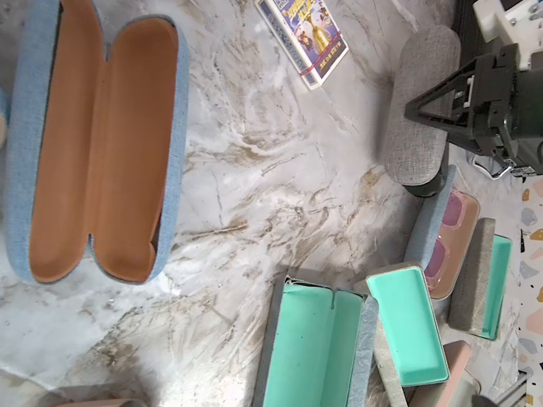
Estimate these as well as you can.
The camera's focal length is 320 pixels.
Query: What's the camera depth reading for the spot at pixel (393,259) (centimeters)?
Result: about 39.9 centimetres
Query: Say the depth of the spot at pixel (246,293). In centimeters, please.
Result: about 28.7 centimetres
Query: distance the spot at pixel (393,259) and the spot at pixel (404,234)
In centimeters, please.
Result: about 3.8 centimetres
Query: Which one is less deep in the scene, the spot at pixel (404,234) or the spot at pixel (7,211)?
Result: the spot at pixel (7,211)
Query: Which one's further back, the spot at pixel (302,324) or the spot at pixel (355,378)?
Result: the spot at pixel (302,324)
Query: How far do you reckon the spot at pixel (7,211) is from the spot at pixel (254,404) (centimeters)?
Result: about 22.9 centimetres
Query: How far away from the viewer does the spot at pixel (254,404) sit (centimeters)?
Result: about 28.1 centimetres
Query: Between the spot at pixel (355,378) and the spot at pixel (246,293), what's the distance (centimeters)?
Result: about 11.5 centimetres
